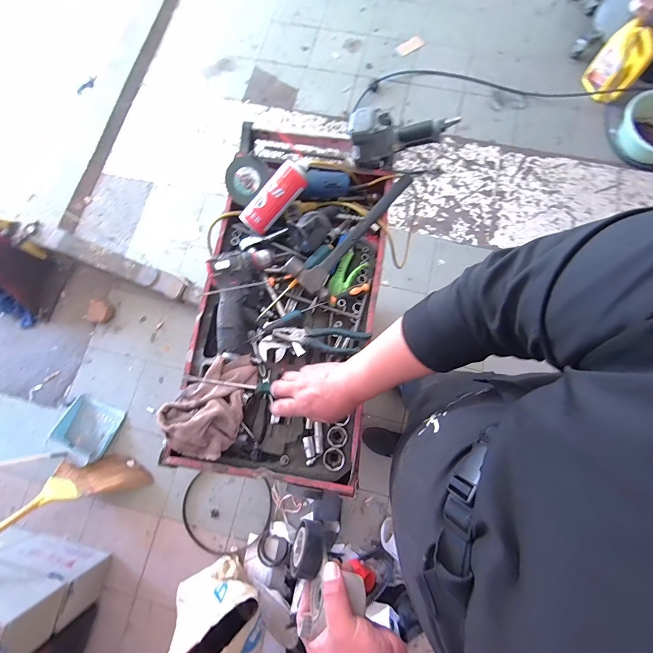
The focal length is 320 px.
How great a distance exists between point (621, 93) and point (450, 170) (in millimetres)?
966

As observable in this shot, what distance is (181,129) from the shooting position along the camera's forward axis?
5.873 feet

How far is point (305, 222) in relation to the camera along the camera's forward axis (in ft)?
2.18

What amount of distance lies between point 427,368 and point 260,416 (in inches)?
15.18

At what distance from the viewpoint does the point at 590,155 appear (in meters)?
1.67

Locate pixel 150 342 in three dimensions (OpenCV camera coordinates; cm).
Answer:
(-81.1, 7.3, 148.0)

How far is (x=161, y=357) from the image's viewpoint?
1.47 meters

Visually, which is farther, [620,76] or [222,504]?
[620,76]

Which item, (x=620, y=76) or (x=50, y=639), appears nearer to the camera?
(x=50, y=639)

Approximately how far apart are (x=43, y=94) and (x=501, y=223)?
2641 mm

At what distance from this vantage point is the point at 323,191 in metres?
0.77

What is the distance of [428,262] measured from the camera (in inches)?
61.86

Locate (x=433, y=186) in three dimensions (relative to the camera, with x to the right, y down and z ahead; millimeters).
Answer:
(548, -720, 1643)

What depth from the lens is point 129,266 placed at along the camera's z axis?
144.0cm

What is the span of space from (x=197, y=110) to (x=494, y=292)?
2.12 m

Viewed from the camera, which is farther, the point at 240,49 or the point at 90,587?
the point at 240,49

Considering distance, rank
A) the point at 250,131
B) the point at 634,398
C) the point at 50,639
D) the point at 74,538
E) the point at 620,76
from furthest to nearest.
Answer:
1. the point at 620,76
2. the point at 74,538
3. the point at 50,639
4. the point at 250,131
5. the point at 634,398

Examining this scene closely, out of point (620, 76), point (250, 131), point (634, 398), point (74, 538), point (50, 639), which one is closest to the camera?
point (634, 398)

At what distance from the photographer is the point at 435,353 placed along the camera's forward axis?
39.7 centimetres

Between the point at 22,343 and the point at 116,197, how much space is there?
2.758ft

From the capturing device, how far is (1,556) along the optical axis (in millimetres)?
1138

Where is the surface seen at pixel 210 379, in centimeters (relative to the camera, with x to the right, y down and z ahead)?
(-23.5, 10.7, 64.6)

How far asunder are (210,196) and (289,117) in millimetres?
626
